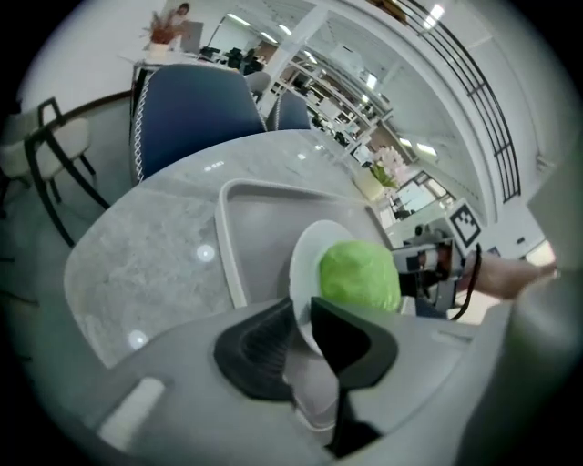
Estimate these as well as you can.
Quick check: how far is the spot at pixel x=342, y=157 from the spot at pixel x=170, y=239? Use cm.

Just about 74.9 cm.

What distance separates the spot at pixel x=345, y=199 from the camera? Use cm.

Around 29.4 cm.

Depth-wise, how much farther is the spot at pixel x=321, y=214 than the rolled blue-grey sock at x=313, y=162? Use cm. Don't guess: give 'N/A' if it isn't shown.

N/A

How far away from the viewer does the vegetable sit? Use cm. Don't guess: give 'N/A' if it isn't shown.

Roughly 10.7 cm.

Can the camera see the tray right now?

yes

